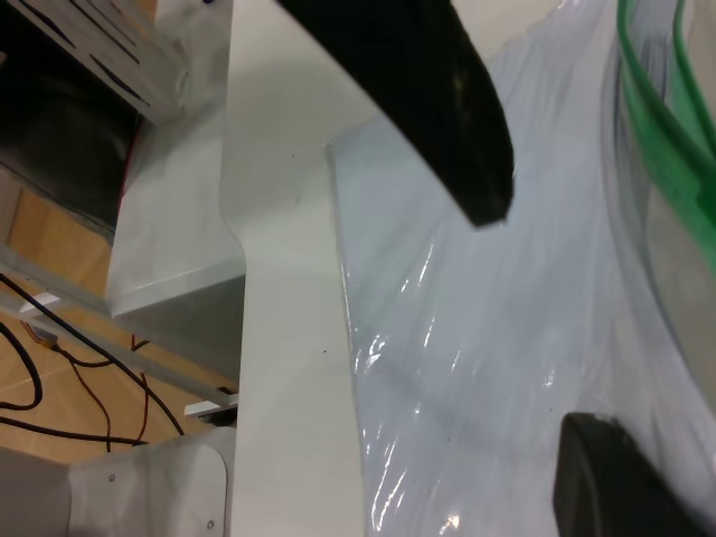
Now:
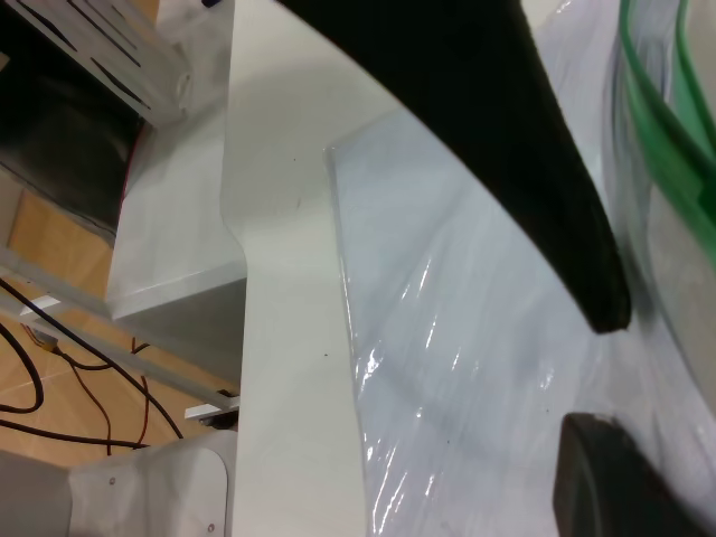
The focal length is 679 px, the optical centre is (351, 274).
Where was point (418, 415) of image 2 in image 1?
[417, 411]
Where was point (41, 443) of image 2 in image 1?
[41, 441]
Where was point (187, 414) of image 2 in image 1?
[187, 411]
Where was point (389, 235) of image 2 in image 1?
[388, 231]
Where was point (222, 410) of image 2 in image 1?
[221, 406]
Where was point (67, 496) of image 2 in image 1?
[67, 493]
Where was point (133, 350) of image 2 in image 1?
[133, 347]
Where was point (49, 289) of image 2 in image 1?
[48, 286]
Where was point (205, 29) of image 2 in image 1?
[203, 26]
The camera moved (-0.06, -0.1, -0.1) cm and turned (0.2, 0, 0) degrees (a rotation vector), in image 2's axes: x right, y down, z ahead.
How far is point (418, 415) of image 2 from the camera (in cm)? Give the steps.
In image 1: (417, 411)
Lens distortion: small
With the camera's turn undone = (417, 411) rotated by (-0.2, 0, 0) degrees = (417, 413)
Disparity in y = 413 - 415 = -2 px, too small to triangulate
Depth by eye ≈ 29.2 cm
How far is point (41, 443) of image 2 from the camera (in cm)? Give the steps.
In image 1: (41, 441)
Lens distortion: small
With the camera's turn undone = (41, 441) rotated by (-0.2, 0, 0) degrees = (41, 444)
Disparity in y = 444 - 443 = 1 px, too small to triangulate
Depth by eye ≈ 168.4 cm
